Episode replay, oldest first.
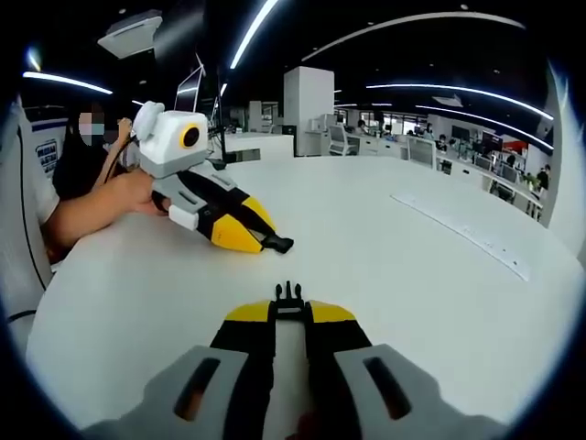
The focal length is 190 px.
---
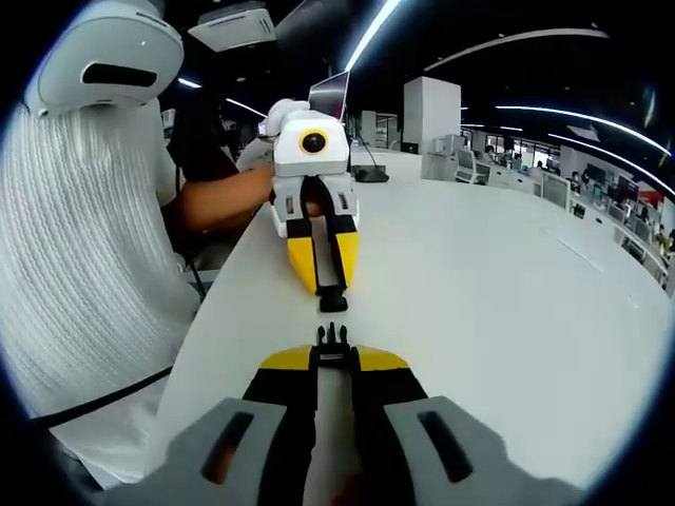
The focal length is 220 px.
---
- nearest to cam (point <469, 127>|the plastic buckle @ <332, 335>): The plastic buckle @ <332, 335>
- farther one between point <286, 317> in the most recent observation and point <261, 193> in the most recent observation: Point <261, 193> in the most recent observation
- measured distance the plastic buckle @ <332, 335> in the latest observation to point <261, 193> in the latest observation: 11.1 in
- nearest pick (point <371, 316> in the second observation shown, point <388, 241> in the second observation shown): Point <371, 316> in the second observation shown
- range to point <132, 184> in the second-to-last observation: 6.6 in
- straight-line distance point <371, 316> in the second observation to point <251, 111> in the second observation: 232.8 in
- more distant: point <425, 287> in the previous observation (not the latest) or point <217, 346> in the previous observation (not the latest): Point <425, 287> in the previous observation (not the latest)
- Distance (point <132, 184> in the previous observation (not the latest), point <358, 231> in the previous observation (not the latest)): 11.1 in
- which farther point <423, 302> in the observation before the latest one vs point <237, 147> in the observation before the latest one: Point <237, 147> in the observation before the latest one
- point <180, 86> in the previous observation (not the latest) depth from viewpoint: 27.8 in
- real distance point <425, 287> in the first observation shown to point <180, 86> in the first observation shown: 46.4 in
